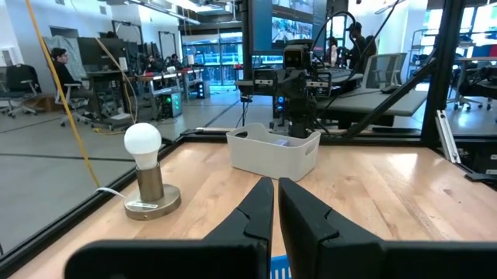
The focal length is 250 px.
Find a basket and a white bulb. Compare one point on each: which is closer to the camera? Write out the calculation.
Basket: pixel (272, 160), depth ≈ 53.3 cm
White bulb: pixel (142, 136), depth ≈ 40.8 cm
Depths: 40.8 < 53.3
Closer to the camera: white bulb
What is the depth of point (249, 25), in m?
1.100
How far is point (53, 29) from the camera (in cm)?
467.5
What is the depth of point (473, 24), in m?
3.938
